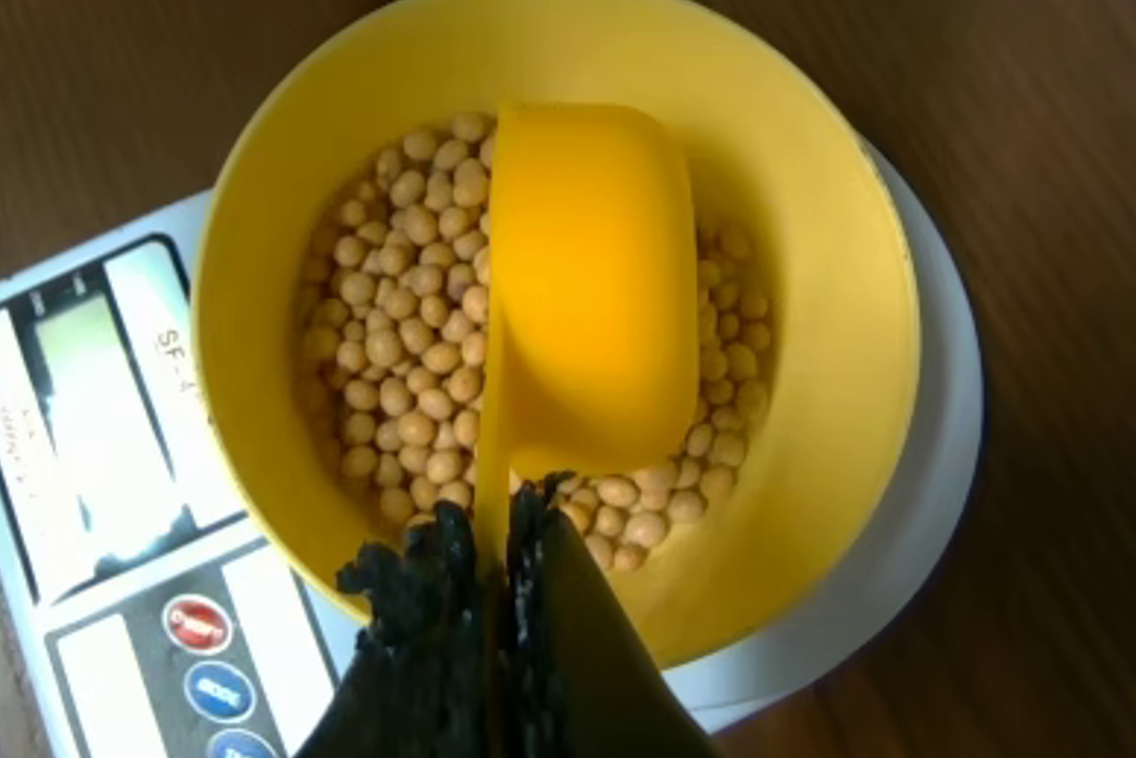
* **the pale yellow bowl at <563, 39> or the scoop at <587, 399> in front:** the scoop
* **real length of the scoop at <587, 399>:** 6 cm
